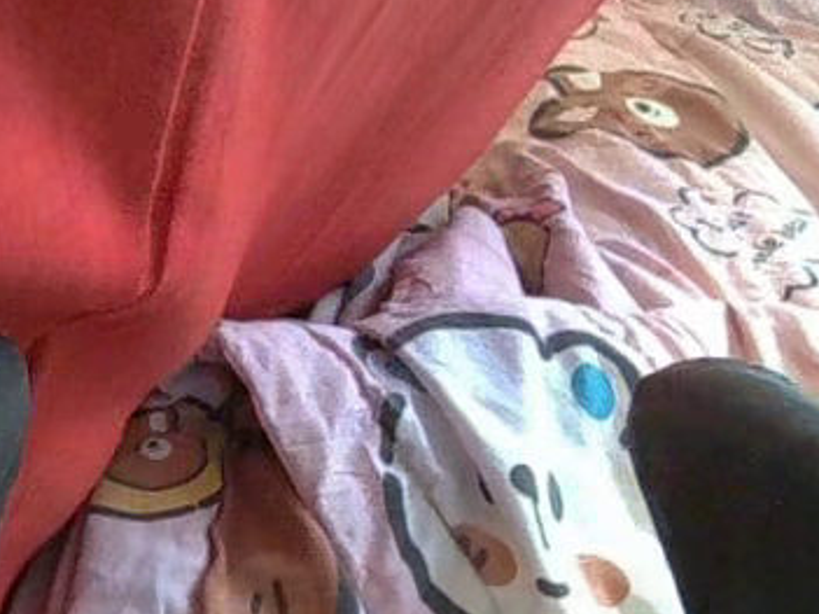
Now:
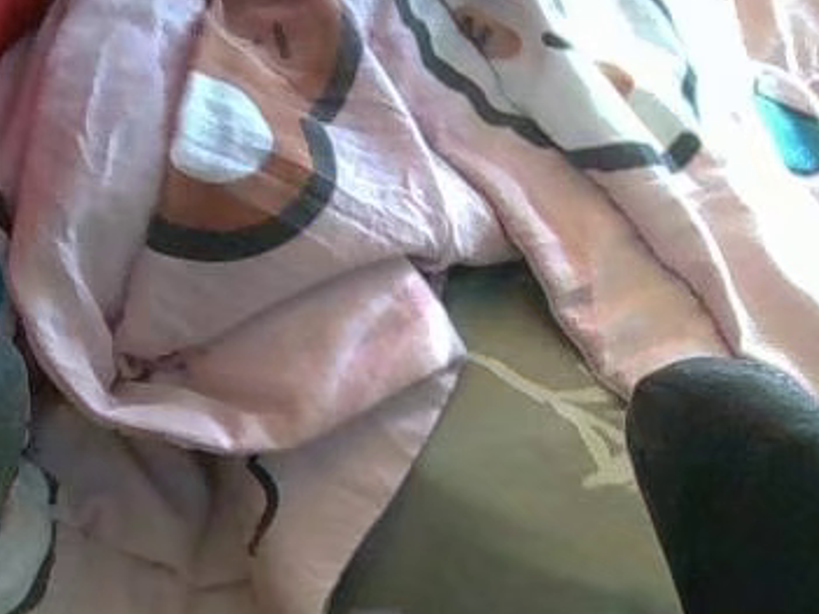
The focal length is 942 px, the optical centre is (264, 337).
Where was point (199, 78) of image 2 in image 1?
out of view
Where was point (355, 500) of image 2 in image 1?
out of view
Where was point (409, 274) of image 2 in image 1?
out of view
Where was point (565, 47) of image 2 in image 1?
[560, 594]
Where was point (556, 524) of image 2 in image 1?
out of view
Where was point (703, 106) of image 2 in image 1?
hidden
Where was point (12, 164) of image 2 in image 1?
out of view
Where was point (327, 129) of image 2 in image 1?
out of view
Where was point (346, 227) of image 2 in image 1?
out of view
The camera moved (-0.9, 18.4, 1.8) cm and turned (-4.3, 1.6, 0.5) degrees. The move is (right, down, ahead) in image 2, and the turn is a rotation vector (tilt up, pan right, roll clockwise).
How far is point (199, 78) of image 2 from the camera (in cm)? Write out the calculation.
Match in image 1: out of view, so can't triangulate
Depth by eye: about 30.7 cm
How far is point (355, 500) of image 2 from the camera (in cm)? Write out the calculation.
Match in image 1: out of view, so can't triangulate
Depth by eye: about 32.8 cm
